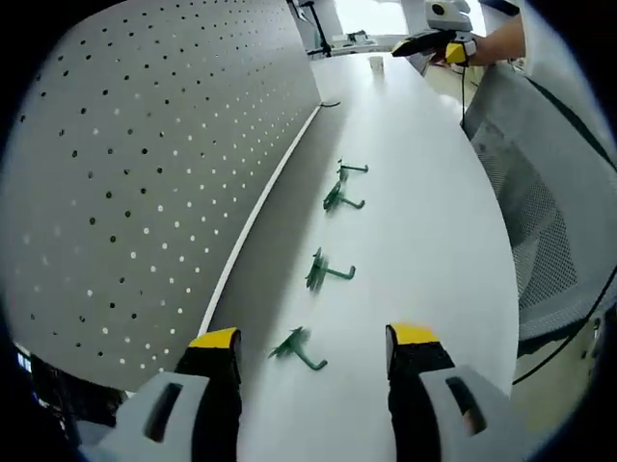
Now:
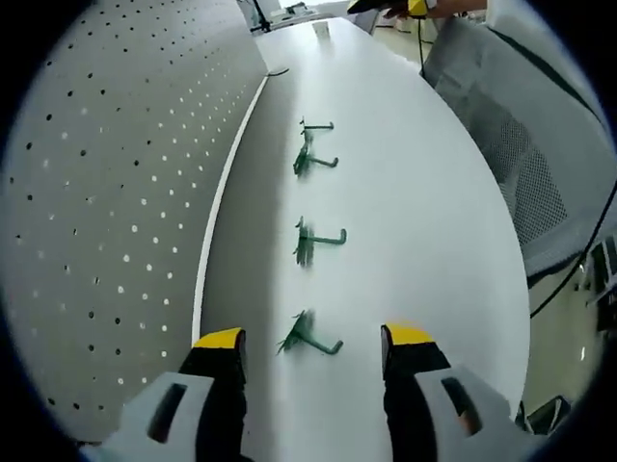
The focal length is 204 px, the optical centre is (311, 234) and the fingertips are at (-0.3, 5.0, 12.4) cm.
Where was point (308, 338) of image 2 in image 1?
[299, 352]
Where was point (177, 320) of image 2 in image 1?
[186, 326]
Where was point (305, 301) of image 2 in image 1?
[305, 321]
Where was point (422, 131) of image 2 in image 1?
[449, 186]
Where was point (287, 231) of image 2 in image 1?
[306, 257]
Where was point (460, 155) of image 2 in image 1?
[480, 214]
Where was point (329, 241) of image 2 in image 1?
[339, 274]
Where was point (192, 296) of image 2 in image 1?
[203, 310]
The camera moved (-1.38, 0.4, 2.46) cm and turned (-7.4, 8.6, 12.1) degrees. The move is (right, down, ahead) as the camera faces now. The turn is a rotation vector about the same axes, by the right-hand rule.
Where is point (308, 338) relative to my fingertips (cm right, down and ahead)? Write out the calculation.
Match in image 1: (299, 352)
Lens distortion: too large to triangulate
Estimated depth ≈ 15.6 cm
Right of the camera ≈ -0.2 cm
Down from the camera ≈ 8.8 cm
Offset = (right, down, depth) - fingertips = (-0.2, 8.8, 15.6) - (-0.3, 5.0, 12.4) = (0.1, 3.8, 3.2) cm
If I closed now, would that point be between the fingertips? no
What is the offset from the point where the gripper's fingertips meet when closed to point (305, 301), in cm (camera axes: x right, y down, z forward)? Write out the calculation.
Match in image 1: (305, 321)
Lens distortion: too large to triangulate
Estimated depth ≈ 16.9 cm
Right of the camera ≈ -0.5 cm
Down from the camera ≈ 5.8 cm
Offset = (right, down, depth) - fingertips = (-0.5, 5.8, 16.9) - (-0.3, 5.0, 12.4) = (-0.2, 0.8, 4.5) cm
If I closed now, would that point be between the fingertips? no
